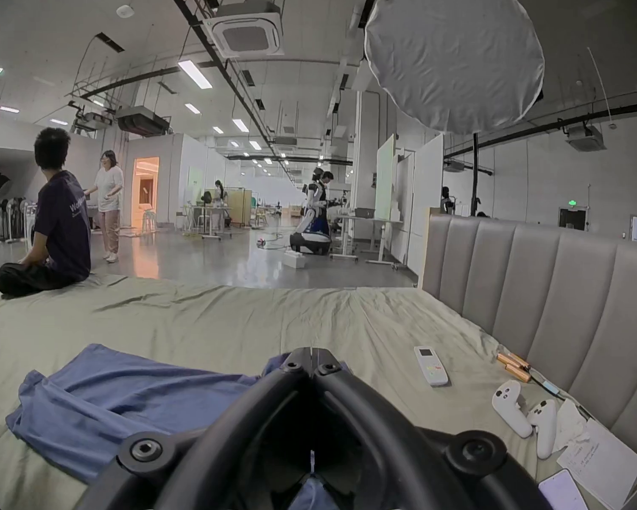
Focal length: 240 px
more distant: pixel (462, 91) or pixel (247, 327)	Pixel (462, 91).
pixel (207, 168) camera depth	671.5 cm.
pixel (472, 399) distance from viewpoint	36.0 cm.
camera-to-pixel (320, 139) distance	722.9 cm.
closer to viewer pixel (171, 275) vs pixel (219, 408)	Pixel (219, 408).
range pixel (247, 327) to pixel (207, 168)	749.2 cm.
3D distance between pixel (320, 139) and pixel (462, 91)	713.5 cm.
